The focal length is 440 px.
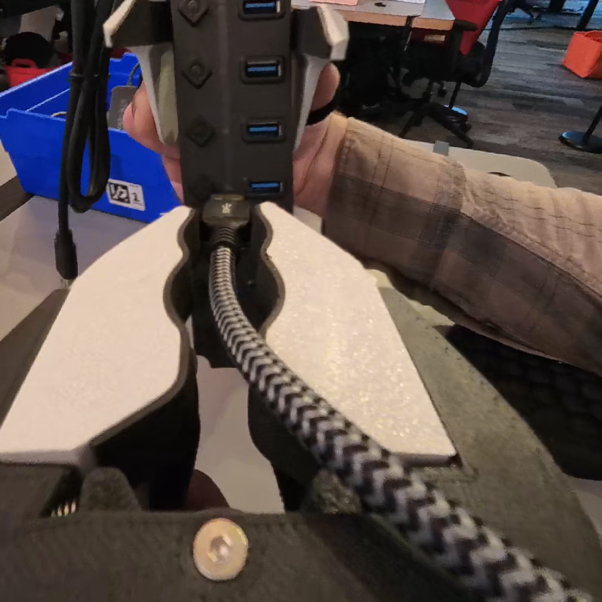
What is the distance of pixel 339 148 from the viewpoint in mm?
280

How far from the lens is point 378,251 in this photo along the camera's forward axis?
0.309 metres

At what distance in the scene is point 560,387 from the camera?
1.088 feet

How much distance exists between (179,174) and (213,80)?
0.077 m

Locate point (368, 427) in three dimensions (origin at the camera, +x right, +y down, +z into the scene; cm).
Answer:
(0.9, 1.8, 7.2)

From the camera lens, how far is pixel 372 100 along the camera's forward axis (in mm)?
2680

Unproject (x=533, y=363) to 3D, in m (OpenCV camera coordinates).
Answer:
(0.152, 0.037, 0.341)

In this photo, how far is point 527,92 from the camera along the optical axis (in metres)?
3.489

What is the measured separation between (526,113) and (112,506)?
3.703 meters

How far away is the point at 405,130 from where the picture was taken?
8.238 feet

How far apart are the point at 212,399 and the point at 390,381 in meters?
0.237

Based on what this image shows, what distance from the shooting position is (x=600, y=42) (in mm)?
3820

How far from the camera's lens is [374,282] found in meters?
0.099

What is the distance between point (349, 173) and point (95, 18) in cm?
17.7

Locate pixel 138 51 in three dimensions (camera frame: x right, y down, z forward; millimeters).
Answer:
(-62, -96, 148)

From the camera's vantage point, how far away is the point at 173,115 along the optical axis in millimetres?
176
